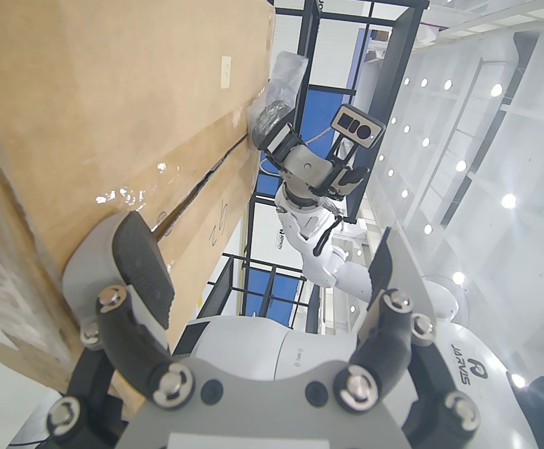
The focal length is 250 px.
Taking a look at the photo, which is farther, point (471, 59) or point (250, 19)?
point (471, 59)

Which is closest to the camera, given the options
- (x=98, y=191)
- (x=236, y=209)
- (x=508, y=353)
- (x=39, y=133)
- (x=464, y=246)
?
(x=39, y=133)

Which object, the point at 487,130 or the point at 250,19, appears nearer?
the point at 250,19

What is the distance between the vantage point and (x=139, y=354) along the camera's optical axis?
0.204ft

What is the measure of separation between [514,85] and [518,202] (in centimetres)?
193.7

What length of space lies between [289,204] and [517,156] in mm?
5364

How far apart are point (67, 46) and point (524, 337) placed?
5401 millimetres

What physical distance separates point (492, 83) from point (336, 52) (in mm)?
3666

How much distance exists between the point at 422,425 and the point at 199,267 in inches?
6.90

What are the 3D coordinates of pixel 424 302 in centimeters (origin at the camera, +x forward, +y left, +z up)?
(8.5, -5.3, -2.7)

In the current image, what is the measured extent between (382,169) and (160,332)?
276.96 inches

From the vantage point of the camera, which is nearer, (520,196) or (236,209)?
(236,209)

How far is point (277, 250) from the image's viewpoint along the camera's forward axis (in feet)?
11.87

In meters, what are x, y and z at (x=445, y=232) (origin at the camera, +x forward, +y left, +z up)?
(4.955, -3.509, -0.161)

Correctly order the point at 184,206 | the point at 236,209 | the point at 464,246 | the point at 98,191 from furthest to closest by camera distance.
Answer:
the point at 464,246 → the point at 236,209 → the point at 184,206 → the point at 98,191

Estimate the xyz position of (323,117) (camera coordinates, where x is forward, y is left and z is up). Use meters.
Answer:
(2.808, -0.592, 1.240)

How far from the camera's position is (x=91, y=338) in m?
0.07

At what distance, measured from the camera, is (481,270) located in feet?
14.12

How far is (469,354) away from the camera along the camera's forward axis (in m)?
0.41

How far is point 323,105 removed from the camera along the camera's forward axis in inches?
107.76

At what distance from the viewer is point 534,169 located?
359.1 centimetres

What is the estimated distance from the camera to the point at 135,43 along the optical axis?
83mm

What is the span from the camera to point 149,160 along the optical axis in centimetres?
10.9
